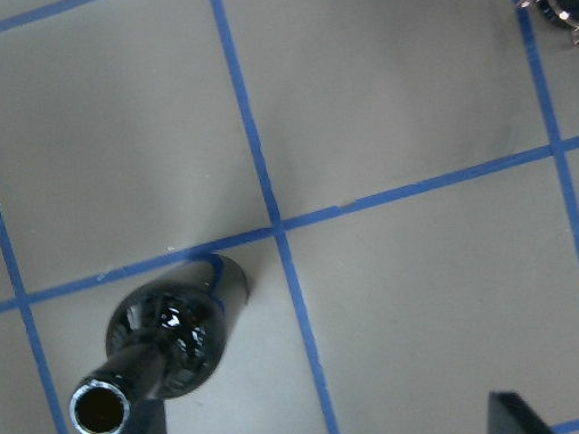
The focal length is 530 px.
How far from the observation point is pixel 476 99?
1.451 feet

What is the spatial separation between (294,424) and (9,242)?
304mm

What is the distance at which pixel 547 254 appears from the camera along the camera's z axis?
1.475 ft

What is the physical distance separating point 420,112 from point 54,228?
0.337m

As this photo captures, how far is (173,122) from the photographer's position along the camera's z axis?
0.457m

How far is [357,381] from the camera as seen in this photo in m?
0.467

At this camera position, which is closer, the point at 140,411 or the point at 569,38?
the point at 140,411

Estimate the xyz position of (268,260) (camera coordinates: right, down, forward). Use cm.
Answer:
(-1.9, 3.8, 46.2)

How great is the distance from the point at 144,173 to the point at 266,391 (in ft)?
0.726

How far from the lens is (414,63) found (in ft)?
1.452

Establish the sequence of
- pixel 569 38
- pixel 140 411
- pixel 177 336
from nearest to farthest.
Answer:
1. pixel 140 411
2. pixel 177 336
3. pixel 569 38

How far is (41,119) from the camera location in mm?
462

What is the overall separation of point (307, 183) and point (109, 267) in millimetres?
191

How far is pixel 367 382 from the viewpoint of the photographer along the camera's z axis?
46.7 centimetres

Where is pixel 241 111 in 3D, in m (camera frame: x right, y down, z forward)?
(-0.042, -0.091, 0.453)

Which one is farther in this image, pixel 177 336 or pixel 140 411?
pixel 177 336

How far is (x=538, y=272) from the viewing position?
45.1cm

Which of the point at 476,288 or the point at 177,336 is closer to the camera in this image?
the point at 177,336

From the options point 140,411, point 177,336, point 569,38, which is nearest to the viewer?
point 140,411

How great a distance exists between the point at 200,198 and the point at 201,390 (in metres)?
0.172

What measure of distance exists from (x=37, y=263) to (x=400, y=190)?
32.9cm

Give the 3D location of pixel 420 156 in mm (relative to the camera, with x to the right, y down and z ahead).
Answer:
(111, -52, 448)

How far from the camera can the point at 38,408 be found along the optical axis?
485 mm
